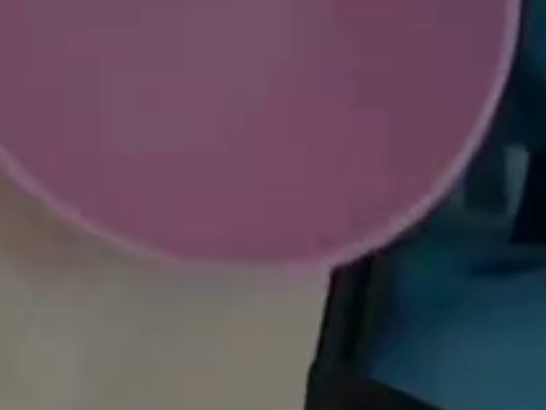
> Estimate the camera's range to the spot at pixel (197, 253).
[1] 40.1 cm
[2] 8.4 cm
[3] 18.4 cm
3
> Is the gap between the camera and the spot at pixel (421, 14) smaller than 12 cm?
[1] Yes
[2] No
2
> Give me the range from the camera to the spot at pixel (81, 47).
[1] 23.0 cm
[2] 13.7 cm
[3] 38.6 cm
1
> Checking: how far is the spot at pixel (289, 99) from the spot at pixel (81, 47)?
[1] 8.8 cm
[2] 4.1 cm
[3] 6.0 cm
3
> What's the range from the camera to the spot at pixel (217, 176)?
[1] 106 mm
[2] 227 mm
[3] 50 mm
2
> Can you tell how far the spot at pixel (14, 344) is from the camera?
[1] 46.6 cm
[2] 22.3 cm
2
